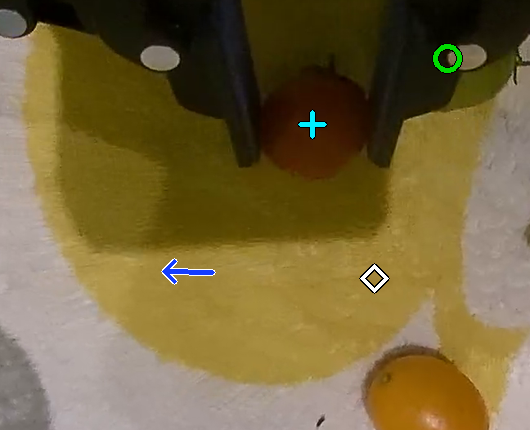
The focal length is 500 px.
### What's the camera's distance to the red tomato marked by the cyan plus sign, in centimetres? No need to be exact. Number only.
11

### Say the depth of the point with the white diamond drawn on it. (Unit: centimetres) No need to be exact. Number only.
15

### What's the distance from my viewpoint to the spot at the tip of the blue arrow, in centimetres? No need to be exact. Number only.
14

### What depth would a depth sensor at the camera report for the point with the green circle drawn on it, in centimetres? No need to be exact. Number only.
8

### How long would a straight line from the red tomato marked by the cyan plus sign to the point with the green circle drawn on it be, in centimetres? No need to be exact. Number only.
4

